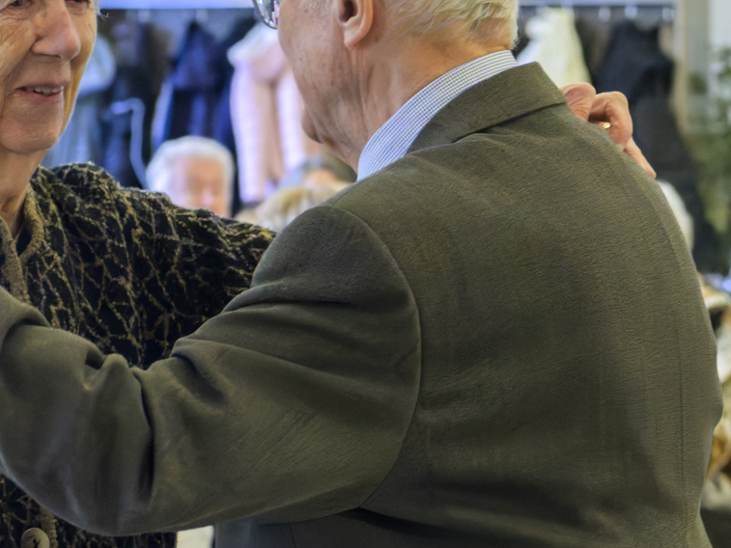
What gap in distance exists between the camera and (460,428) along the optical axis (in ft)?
4.63

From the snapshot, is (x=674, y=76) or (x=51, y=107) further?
(x=674, y=76)

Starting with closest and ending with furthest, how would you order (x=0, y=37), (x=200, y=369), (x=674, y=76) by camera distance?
(x=200, y=369)
(x=0, y=37)
(x=674, y=76)

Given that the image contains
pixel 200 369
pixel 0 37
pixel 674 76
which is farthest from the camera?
pixel 674 76

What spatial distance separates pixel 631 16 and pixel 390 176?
25.7ft

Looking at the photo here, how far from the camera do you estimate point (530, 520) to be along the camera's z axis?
4.77 ft

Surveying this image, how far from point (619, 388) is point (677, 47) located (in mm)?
7795

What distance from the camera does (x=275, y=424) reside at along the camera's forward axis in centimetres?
133

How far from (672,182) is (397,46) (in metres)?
7.47

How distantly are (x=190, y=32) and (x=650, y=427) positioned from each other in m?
8.31

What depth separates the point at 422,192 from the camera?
143 cm

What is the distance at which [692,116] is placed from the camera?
412 inches

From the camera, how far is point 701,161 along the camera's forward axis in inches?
409

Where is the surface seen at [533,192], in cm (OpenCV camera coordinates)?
(12, -6, 148)

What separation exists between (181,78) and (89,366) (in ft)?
27.6

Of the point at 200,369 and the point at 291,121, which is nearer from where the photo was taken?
the point at 200,369

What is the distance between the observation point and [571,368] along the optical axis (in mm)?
1455

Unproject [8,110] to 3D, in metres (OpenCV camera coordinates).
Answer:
(-0.31, -0.14, 1.71)

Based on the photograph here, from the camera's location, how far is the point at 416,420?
1.40m

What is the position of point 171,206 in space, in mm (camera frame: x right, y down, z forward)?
(-189, -65, 1914)

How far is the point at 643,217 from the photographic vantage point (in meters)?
1.56

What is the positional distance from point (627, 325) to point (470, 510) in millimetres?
188

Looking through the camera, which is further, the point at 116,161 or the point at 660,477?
the point at 116,161
